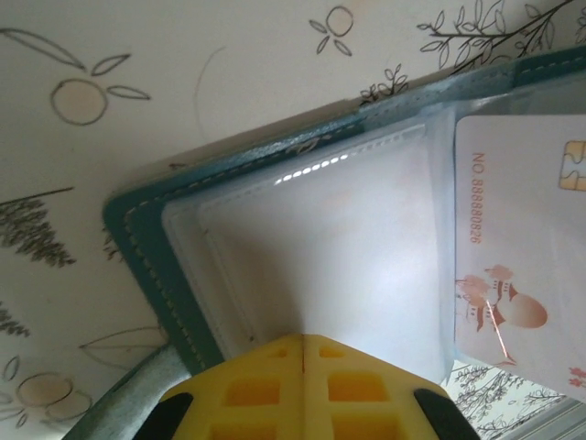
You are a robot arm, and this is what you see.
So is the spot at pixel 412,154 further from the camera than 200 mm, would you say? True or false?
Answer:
false
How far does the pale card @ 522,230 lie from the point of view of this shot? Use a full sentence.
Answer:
The pale card @ 522,230 lies at roughly 8.6 cm from the camera.
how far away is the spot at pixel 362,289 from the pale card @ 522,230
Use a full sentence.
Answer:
The actual distance between the pale card @ 522,230 and the spot at pixel 362,289 is close to 4.2 cm.
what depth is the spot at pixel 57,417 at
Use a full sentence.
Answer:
The camera is separated from the spot at pixel 57,417 by 8.7 cm.
